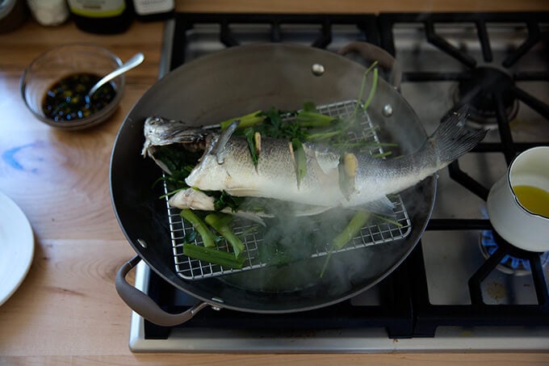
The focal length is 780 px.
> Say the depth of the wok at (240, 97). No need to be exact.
0.89 m.
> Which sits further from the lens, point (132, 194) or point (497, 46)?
Point (497, 46).
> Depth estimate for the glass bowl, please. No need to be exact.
0.94 m.
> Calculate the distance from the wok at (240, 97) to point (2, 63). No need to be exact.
0.30 m.
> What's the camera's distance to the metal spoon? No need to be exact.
0.89 m.
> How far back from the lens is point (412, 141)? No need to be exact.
0.84 m.
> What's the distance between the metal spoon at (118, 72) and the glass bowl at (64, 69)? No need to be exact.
0.08 m.
